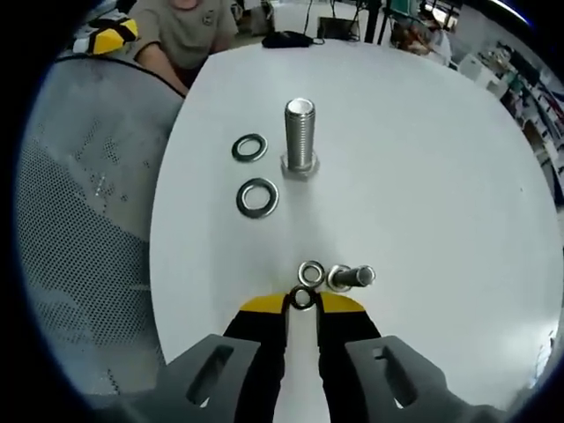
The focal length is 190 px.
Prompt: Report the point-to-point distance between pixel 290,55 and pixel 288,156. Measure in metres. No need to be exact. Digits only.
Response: 0.30

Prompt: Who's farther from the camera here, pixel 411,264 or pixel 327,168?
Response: pixel 327,168

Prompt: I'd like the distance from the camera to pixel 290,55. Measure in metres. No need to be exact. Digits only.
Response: 0.27

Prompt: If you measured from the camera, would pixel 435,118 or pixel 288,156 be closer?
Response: pixel 288,156

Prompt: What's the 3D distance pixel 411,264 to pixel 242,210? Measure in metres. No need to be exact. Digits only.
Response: 0.15

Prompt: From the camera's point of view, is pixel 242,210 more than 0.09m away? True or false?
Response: true

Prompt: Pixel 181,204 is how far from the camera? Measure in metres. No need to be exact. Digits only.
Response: 0.16

